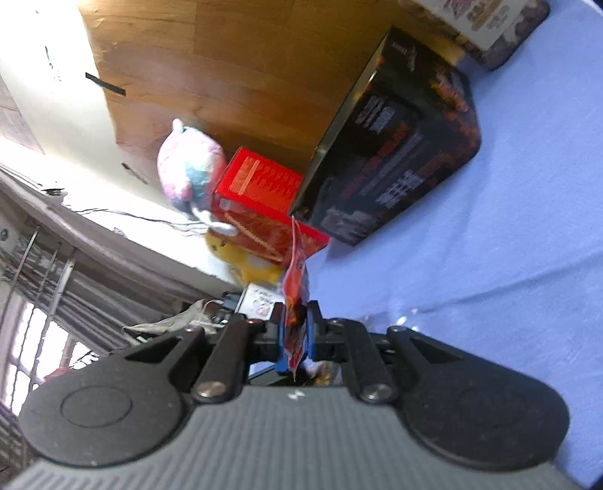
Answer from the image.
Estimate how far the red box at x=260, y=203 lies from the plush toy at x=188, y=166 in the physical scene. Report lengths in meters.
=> 0.132m
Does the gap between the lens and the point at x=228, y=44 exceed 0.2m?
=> yes
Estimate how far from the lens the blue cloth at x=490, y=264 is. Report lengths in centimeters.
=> 10.8cm
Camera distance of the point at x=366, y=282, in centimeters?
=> 24.0cm
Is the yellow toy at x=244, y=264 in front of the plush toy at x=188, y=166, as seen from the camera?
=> no
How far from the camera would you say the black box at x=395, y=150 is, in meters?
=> 0.180m
